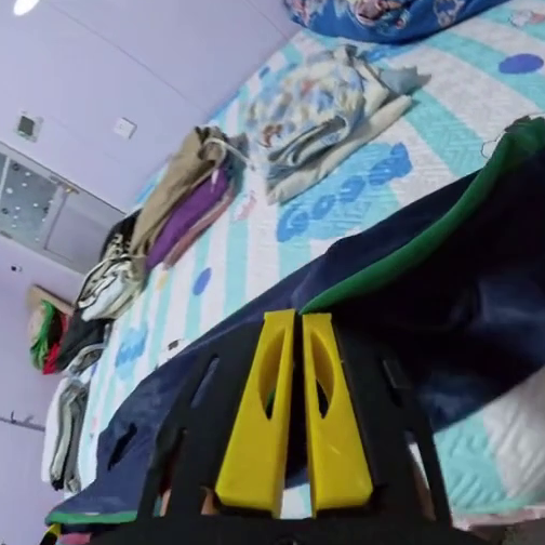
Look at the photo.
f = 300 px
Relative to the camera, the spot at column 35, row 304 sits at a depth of 2434 mm.
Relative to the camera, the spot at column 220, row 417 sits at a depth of 71 mm.
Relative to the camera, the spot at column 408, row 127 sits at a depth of 420 mm.
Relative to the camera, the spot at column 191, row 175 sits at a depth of 728 mm.
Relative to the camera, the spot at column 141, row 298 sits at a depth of 928 mm.
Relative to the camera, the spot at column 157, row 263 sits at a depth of 809 mm.
